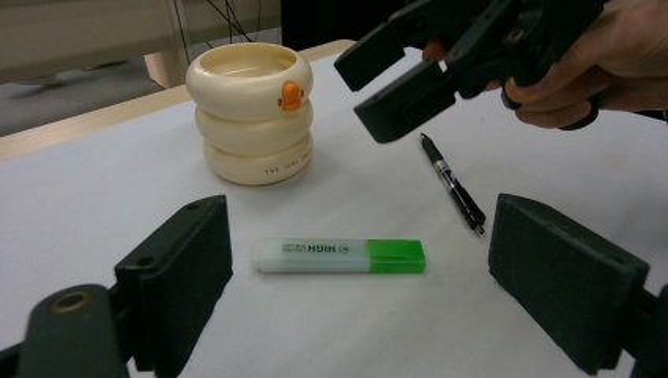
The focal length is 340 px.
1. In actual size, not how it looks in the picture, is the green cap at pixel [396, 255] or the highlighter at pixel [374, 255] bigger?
highlighter
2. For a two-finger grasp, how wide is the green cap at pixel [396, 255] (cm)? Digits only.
2
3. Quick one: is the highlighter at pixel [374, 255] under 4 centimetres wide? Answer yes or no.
Yes.
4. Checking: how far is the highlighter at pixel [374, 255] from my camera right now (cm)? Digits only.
24
